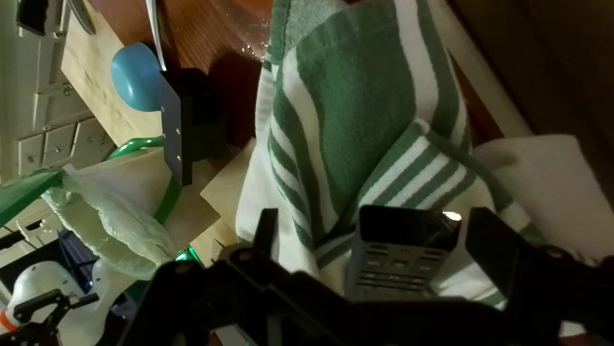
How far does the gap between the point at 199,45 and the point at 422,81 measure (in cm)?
23.1

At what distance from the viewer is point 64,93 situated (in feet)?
5.77

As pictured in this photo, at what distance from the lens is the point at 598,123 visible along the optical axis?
1.571ft

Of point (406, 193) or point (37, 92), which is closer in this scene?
point (406, 193)

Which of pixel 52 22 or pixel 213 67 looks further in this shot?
pixel 52 22

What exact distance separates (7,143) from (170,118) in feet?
6.96

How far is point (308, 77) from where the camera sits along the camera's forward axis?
0.602ft

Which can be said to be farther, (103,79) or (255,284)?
(103,79)

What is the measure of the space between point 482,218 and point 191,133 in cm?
24.9

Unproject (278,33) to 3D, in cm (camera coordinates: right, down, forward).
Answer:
(-2.1, -9.5, 23.5)

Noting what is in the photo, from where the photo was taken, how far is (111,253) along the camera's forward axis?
0.64 m

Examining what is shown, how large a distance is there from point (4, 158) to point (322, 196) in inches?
96.01

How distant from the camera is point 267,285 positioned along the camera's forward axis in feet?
0.30

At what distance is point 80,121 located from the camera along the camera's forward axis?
6.985ft

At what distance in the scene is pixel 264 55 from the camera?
0.923 feet

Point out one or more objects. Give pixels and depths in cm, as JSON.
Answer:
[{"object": "counter", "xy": [225, 29], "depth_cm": 29.3}, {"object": "black block", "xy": [201, 115], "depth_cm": 31.4}, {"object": "green-and-white striped towel", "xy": [360, 105], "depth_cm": 17.6}, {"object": "black remote", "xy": [403, 260], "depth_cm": 16.5}]

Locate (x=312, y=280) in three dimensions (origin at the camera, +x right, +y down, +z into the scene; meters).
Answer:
(0.001, 0.028, 0.095)

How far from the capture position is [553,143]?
19.1cm
